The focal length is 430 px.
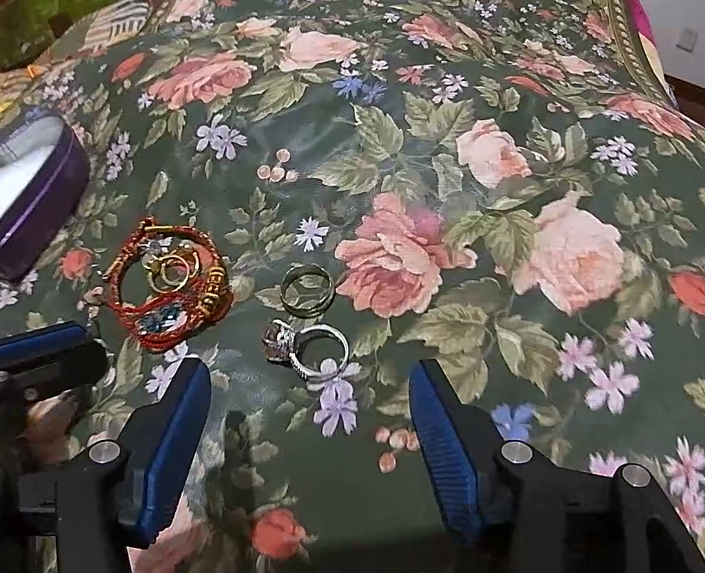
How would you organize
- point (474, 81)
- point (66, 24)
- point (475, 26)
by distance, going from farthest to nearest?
point (66, 24) > point (475, 26) > point (474, 81)

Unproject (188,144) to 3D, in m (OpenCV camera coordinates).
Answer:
(-0.080, -0.070, 0.192)

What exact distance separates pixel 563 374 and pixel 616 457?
2.9 centimetres

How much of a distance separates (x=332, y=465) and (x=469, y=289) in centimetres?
7.3

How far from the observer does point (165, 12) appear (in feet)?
1.450

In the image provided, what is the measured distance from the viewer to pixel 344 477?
0.117 metres

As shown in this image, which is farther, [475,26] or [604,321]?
[475,26]

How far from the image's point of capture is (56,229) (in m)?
0.186

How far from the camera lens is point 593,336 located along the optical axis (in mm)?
110

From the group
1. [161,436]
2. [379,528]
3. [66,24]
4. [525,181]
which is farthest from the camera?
[66,24]

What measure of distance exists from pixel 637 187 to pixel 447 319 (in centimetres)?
9.2

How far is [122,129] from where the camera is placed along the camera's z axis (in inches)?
8.32

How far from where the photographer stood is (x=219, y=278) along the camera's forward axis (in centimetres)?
16.3

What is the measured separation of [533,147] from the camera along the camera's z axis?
0.178 meters

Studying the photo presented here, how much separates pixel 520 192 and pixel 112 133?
22.3 cm

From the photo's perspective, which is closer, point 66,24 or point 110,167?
point 110,167

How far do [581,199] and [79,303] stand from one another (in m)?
0.212

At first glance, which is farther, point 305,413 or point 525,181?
point 525,181

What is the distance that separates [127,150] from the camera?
20.7 cm

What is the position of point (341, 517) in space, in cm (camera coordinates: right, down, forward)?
(-0.1, 6.5, 10.8)

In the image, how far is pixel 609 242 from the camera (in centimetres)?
12.8

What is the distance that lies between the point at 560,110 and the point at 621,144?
1.87 inches

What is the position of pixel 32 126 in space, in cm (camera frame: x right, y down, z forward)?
(-19.4, -9.7, 19.5)
